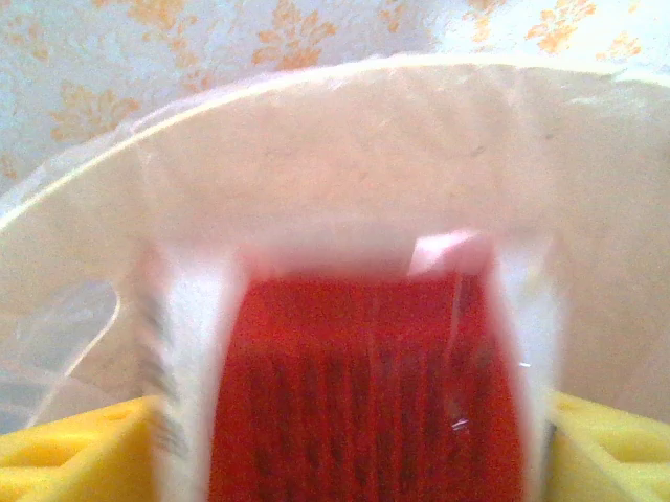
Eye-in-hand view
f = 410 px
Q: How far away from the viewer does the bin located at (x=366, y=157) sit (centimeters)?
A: Roughly 14.5 centimeters.
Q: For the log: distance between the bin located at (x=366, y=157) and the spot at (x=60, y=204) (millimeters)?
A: I get 97 millimeters.
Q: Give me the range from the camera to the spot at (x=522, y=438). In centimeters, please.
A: About 8.2 centimeters from the camera.
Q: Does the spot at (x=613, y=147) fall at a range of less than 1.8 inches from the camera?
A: nope
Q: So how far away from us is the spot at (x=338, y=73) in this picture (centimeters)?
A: 12.1 centimeters from the camera.
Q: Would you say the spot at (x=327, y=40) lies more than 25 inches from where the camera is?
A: nope
